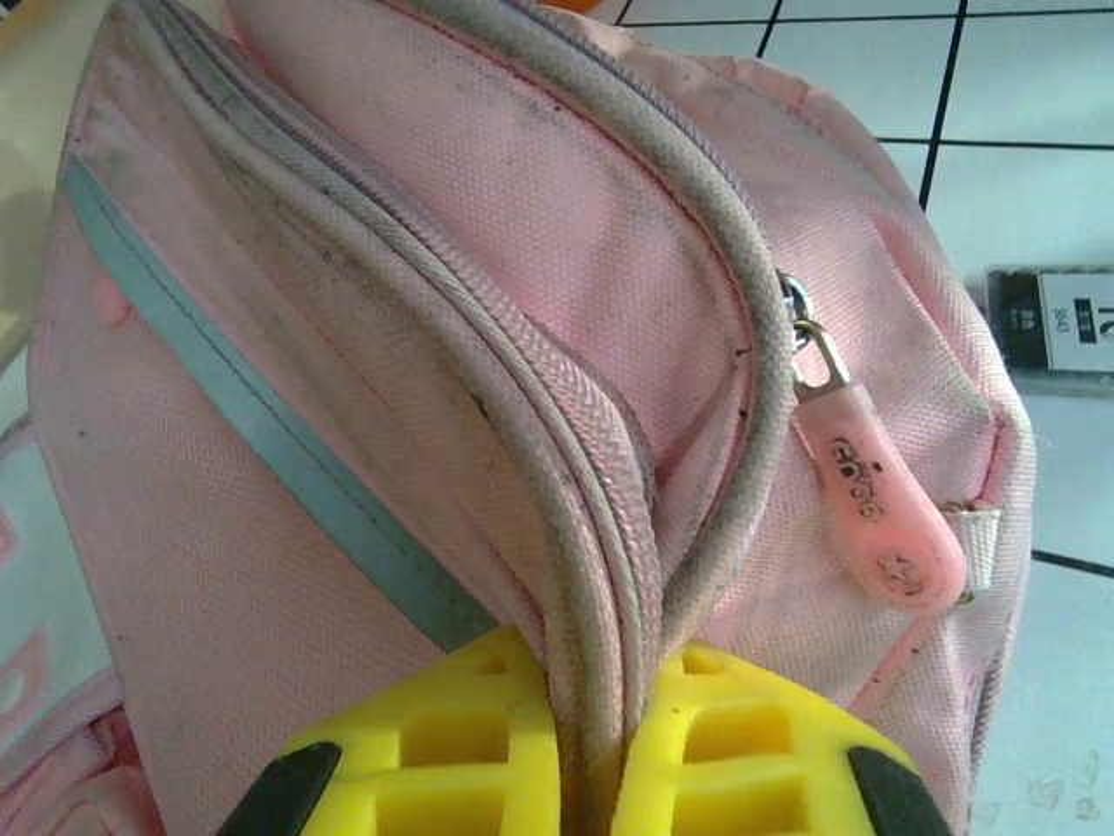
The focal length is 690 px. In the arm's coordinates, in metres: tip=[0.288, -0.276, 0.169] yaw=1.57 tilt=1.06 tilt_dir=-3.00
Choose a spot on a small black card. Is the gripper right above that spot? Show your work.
Small black card: at (1053, 323)
Spot straight below the gripper: (564, 672)
Offset right in the picture ≈ 0.157 m
Offset up in the picture ≈ 0.150 m
Picture right, in the arm's axes = (cos(yaw), sin(yaw)) = (cos(1.57), sin(1.57)) = (0.001, 1.000)
Picture up, in the arm's axes = (-sin(yaw), cos(yaw)) = (-1.000, 0.001)
Move = offset right × picture right + offset up × picture up = 0.157 × (0.001, 1.000) + 0.150 × (-1.000, 0.001) = (-0.150, 0.157) m
Target = tip + move = (0.288, -0.276) + (-0.150, 0.157) = (0.138, -0.119) m
Length of the move = √((-0.150)² + 0.157²) = 0.217 m
Lined up (within 0.02 m)? 0.217 ≥ 0.02, so no
